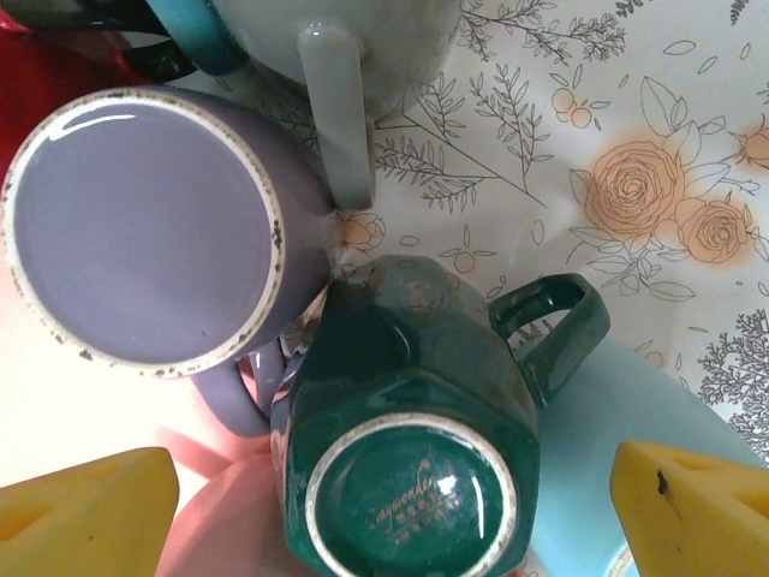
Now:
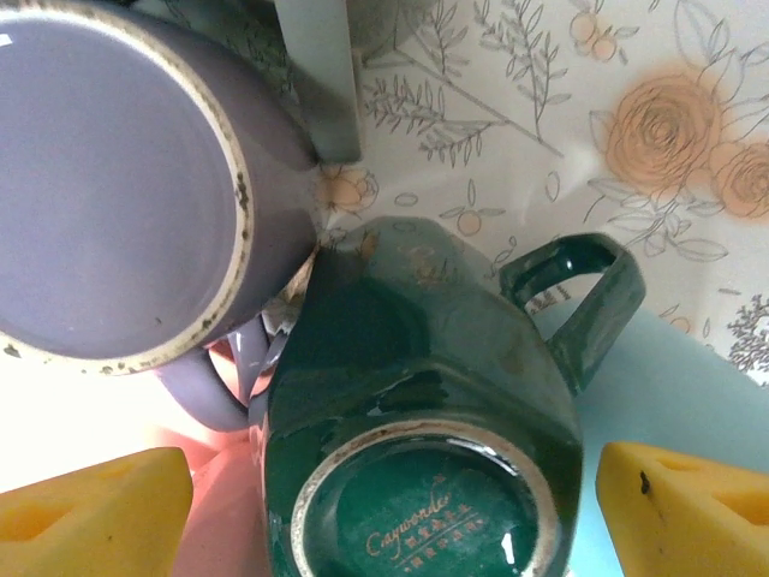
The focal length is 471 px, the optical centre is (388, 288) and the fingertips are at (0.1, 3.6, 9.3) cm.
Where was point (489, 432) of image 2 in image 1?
[464, 426]
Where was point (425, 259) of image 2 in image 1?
[423, 292]
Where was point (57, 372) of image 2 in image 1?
[119, 373]
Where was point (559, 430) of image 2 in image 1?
[521, 429]
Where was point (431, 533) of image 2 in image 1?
[418, 511]
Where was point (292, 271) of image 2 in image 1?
[309, 299]
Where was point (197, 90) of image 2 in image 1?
[247, 158]
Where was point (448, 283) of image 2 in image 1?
[439, 311]
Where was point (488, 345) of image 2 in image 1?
[468, 361]
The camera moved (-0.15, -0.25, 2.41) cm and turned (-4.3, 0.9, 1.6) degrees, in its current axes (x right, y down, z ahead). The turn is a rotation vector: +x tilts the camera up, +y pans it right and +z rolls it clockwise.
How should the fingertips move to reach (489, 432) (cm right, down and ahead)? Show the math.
In image 1: (464, 426)
Lens distortion: small
Corrected for the turn = (464, 426) rotated by (4.3, -0.9, -1.6) degrees = (458, 386)
Shift in y = 386 - 432 = -46 px
Pixels from centre = 386 - 288 = 98 px
Depth = (focal length · move down - pixels from centre · move ahead) / shift = (471 · (-0.25) - 98 · 2.41) / (-46) = (-117.75 - 236.18) / (-46) = -353.93 / (-46) = 7.7 cm
Right of the camera = (x - centre x) · depth / focal length = (489 - 388) · 7.7 / 471 = 1.7 cm
Down from the camera = (y - centre y) · depth / focal length = (432 - 288) · 7.7 / 471 = 2.4 cm
From the fingertips = (right, down, depth) - fingertips = (1.7, 2.4, 7.7) - (0.1, 3.6, 9.3) = (1.6, -1.2, -1.6) cm
Between the fingers? maybe
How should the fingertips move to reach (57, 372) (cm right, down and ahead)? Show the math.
In image 1: (119, 373)
Lens distortion: small
Corrected for the turn = (119, 373) rotated by (4.3, -0.9, -1.6) degrees = (114, 345)
Shift in x = 114 - 57 = 57 px
Pixels from centre = 114 - 388 = -274 px
Depth = (focal length · move right - pixels from centre · move ahead) / shift = (471 · (-0.15) - (-274) · 2.41) / 57 = (-70.65 - (-660.34)) / 57 = 589.69 / 57 = 10.3 cm
Right of the camera = (x - centre x) · depth / focal length = (57 - 388) · 10.3 / 471 = -7.2 cm
Down from the camera = (y - centre y) · depth / focal length = (372 - 288) · 10.3 / 471 = 1.8 cm
From the fingertips = (right, down, depth) - fingertips = (-7.2, 1.8, 10.3) - (0.1, 3.6, 9.3) = (-7.3, -1.8, 1.0) cm
Between the fingers? no
